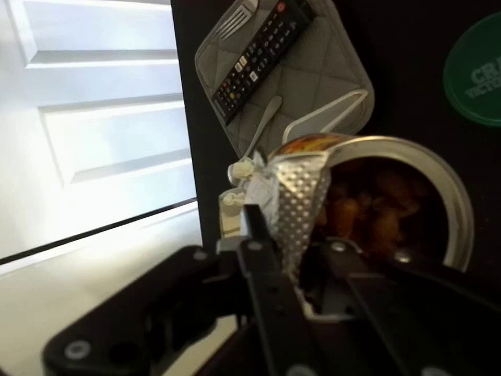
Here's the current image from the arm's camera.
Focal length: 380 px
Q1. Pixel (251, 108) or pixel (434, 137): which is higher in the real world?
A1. pixel (251, 108)

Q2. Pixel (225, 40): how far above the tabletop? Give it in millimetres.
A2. 19 mm

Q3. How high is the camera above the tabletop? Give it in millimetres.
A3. 384 mm

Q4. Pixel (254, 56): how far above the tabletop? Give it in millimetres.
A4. 40 mm

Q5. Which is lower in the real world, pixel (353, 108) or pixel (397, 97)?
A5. pixel (397, 97)

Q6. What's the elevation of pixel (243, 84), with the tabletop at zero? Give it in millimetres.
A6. 40 mm

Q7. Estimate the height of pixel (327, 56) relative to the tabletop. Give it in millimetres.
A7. 18 mm

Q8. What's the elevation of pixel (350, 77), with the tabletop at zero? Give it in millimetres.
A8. 16 mm

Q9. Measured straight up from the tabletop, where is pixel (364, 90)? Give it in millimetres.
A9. 18 mm

